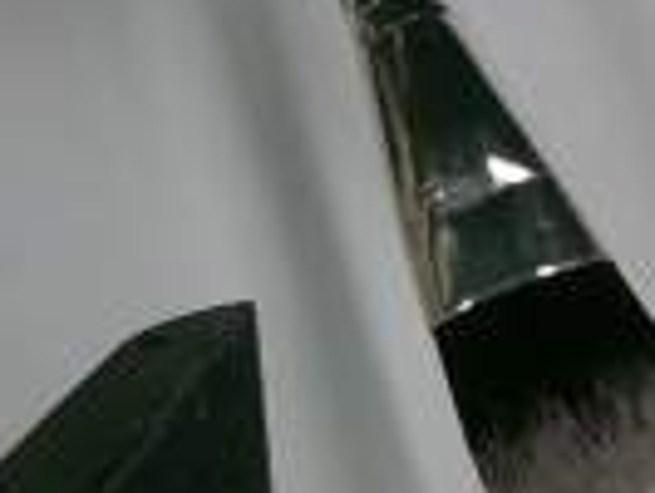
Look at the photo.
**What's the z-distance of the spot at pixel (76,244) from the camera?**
8.5 inches

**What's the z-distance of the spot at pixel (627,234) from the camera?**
8.2 inches

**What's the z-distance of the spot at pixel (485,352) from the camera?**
3.9 inches

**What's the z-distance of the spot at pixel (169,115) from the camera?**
8.6 inches

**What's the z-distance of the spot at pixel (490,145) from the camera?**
4.3 inches

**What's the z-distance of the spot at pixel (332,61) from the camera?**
8.7 inches

